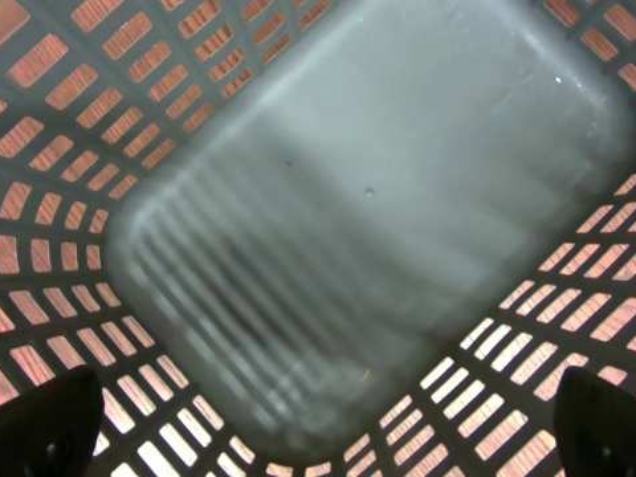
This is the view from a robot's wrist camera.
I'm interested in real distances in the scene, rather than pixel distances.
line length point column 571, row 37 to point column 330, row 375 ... 289mm
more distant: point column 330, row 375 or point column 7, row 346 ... point column 330, row 375
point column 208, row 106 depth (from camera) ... 301mm
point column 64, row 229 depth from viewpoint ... 272mm
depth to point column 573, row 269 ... 254mm
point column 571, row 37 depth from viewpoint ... 294mm
